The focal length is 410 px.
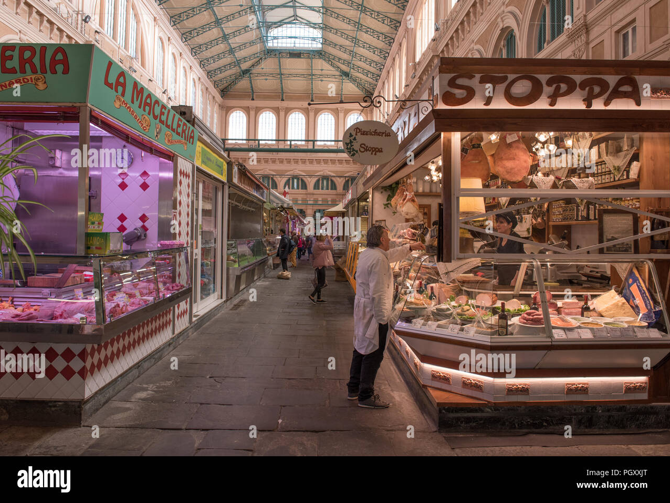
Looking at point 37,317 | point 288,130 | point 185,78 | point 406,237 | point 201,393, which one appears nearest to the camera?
point 37,317

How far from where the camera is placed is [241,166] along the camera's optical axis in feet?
32.4

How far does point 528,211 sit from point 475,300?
115 cm

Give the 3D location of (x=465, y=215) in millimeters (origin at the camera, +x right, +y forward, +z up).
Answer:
(1197, 3775, 328)

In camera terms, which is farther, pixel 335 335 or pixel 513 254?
pixel 335 335

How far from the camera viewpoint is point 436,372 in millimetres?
3664

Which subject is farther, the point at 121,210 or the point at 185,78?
the point at 185,78

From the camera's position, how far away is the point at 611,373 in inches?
136

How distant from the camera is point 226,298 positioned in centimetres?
891

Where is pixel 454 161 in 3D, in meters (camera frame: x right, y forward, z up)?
(1.07, 3.67, 0.80)

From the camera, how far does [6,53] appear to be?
3.48 meters

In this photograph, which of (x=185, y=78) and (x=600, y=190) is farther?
(x=185, y=78)

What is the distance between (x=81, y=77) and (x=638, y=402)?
5.48 meters

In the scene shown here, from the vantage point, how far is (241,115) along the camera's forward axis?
35.5m

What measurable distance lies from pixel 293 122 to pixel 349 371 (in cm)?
3326

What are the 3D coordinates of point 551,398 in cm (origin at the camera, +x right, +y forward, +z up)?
(181, 344, -123)

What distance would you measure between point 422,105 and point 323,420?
3120 mm

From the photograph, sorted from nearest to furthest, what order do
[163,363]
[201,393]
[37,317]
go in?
[37,317] → [201,393] → [163,363]

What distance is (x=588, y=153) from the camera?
13.0ft

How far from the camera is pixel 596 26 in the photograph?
6.70 metres

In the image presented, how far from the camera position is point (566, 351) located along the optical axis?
3.43 metres

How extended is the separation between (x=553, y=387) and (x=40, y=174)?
6153 millimetres

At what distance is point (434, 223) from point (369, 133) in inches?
73.4
